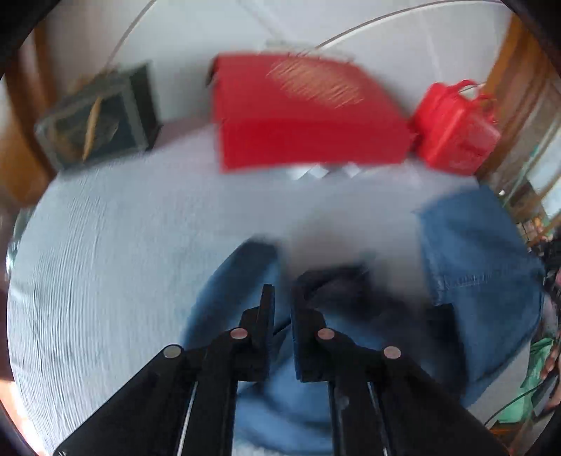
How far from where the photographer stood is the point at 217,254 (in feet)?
0.934

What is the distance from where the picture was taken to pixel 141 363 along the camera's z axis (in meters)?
0.193

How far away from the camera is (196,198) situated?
0.324m

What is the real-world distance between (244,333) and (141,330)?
22.7 centimetres

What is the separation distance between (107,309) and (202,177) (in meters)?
0.265

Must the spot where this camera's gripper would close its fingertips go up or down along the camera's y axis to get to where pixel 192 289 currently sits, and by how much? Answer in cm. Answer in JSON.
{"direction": "down", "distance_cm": 3.4}

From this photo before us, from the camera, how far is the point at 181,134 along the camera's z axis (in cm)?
40.4

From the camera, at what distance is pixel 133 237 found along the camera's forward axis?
27.4 centimetres

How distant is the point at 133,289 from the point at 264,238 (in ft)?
0.667

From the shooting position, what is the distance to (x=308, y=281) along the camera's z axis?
0.275 metres

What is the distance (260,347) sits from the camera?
0.247ft

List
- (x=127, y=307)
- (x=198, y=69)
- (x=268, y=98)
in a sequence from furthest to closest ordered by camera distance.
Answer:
(x=198, y=69)
(x=268, y=98)
(x=127, y=307)

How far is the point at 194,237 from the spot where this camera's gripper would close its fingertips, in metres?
0.204

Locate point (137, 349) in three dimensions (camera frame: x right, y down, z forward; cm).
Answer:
(-18.0, 14.4, 20.1)

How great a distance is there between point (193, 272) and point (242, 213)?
115mm

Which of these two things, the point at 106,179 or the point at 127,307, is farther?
the point at 106,179

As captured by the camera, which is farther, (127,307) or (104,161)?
(104,161)

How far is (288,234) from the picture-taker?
0.316 m

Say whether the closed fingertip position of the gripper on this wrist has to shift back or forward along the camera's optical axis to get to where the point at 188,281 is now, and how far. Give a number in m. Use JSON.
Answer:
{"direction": "forward", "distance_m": 0.130}

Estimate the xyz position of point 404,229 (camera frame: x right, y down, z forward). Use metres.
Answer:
(0.238, -0.012, 0.361)

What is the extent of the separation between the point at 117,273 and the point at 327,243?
0.318m

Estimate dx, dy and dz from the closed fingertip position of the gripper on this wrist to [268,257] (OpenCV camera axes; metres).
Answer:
(-0.011, -0.011, 0.108)

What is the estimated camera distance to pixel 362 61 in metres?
0.402

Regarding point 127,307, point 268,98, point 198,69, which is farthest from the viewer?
point 198,69

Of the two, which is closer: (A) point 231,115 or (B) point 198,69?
(A) point 231,115

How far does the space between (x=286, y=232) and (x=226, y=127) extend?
172 mm

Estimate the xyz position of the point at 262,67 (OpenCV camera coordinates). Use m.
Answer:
(-0.032, -0.320, 0.315)
